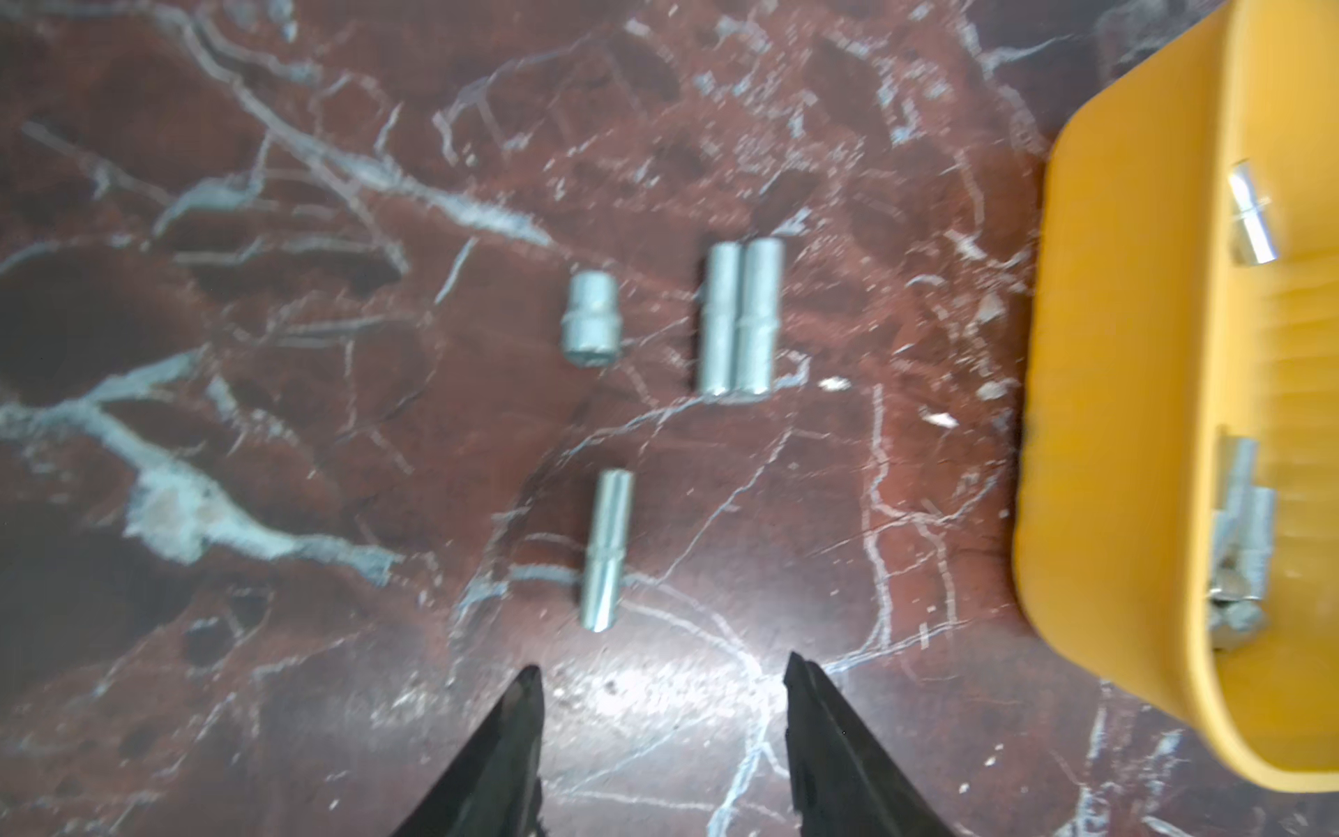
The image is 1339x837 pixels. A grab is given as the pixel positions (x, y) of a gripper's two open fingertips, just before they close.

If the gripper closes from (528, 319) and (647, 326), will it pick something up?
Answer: Yes

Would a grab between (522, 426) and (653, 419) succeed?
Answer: No

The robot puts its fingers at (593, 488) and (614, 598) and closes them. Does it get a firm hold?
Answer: No

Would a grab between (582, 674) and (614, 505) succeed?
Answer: No

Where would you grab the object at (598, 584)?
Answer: [[550, 536], [656, 550]]

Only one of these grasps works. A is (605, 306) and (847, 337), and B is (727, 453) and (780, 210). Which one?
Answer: B

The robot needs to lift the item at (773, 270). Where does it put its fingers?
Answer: [[667, 310], [795, 333]]

